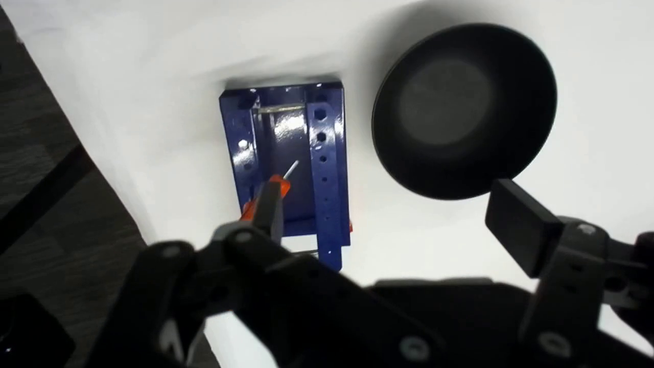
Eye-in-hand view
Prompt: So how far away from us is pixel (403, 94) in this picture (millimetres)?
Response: Roughly 375mm from the viewpoint.

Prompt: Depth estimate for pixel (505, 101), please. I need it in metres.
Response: The depth is 0.372m.

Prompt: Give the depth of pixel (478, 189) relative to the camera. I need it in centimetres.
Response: Its depth is about 37.6cm.

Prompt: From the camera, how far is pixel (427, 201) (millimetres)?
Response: Its depth is about 439mm.

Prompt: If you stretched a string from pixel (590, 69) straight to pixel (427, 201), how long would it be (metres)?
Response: Close to 0.211m.

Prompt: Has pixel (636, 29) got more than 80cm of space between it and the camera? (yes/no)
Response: no

